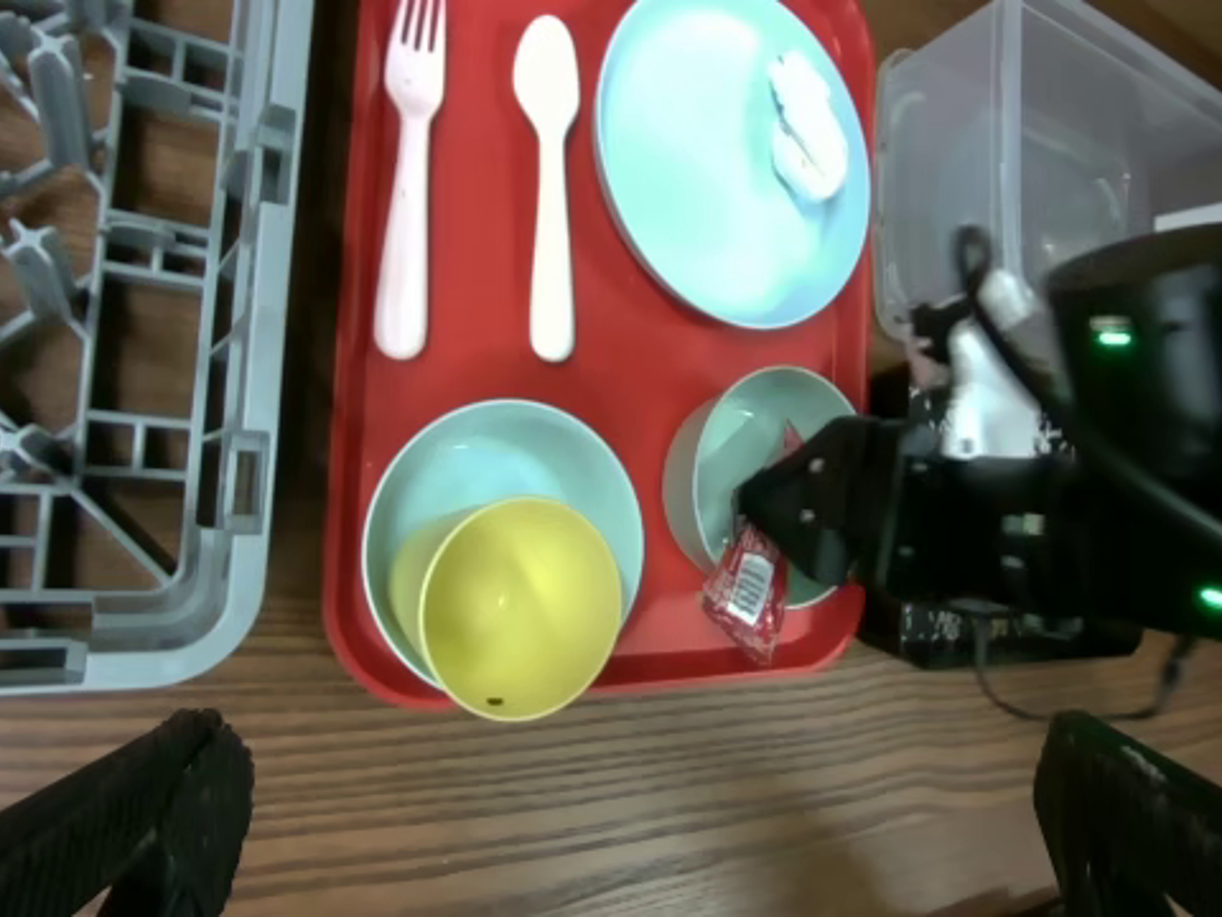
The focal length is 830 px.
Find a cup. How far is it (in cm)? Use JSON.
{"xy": [729, 436], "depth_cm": 43.5}
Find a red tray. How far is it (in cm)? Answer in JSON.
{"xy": [655, 360], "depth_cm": 42.0}
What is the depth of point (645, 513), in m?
0.413
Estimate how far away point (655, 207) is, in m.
0.421
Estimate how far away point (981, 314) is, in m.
0.309
